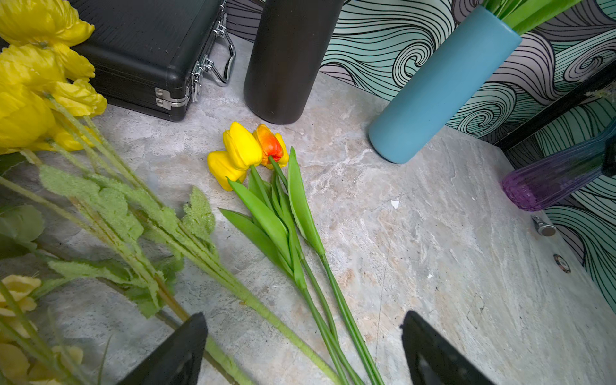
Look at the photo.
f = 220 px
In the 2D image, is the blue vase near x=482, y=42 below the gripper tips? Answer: No.
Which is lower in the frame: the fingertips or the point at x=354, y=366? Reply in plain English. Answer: In the frame, the point at x=354, y=366 appears lower than the fingertips.
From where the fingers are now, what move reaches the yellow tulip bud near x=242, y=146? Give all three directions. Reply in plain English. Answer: The displacement from the fingertips to the yellow tulip bud near x=242, y=146 in the end-effector frame is 6.3 cm to the left, 3.1 cm up and 15.6 cm forward.
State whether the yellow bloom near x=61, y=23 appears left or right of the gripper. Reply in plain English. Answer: To grasp the yellow bloom near x=61, y=23, the jaws have to slide left.
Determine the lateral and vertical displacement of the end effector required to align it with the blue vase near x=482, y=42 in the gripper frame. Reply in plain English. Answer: The sideways and vertical offset from the gripper's axis to the blue vase near x=482, y=42 is 22.4 cm to the right and 12.8 cm up.
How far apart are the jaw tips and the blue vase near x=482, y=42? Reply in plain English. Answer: The distance separating the blue vase from the fingertips is 36.7 cm.
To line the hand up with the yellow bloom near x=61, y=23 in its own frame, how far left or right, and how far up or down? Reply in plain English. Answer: Aligning the claw with the yellow bloom near x=61, y=23 in the gripper's frame takes 19.8 cm to the left and 12.7 cm up.
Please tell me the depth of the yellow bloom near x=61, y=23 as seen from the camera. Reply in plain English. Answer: Seen from the camera, the yellow bloom near x=61, y=23 lies at a depth of 17.6 cm.
